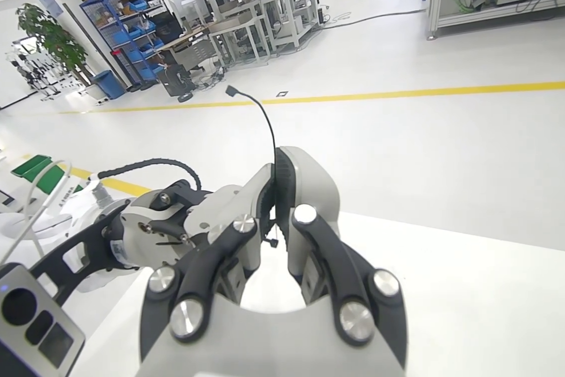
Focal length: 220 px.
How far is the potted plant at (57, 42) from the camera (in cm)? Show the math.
Actual size ~ 58.9 cm
Endpoints: (48, 51), (68, 32)
Size in pixels = sqrt((68 - 48)**2 + (51 - 32)**2) = 28 px
Depth = focal length * actual size / size in pixels = 220 * 58.9 / 28 = 462.8 cm
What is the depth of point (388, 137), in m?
1.567
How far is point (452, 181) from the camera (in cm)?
118.2
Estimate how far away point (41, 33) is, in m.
4.522
